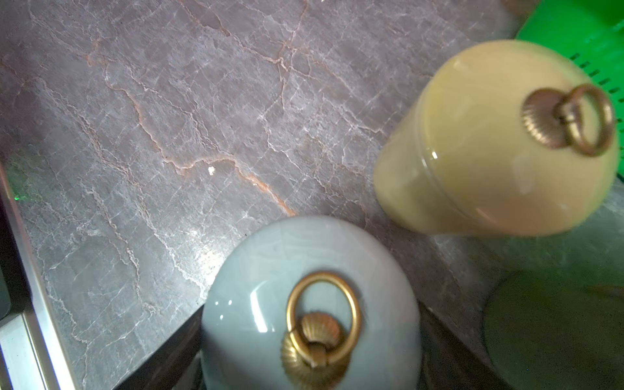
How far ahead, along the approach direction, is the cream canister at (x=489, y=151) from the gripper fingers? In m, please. 0.017
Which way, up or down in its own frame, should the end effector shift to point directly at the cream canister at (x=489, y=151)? up
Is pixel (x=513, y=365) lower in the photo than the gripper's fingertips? yes
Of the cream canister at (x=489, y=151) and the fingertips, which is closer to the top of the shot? the cream canister at (x=489, y=151)
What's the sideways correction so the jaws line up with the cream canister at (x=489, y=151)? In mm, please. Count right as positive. 67
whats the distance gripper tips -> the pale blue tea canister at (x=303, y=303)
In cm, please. 3.6
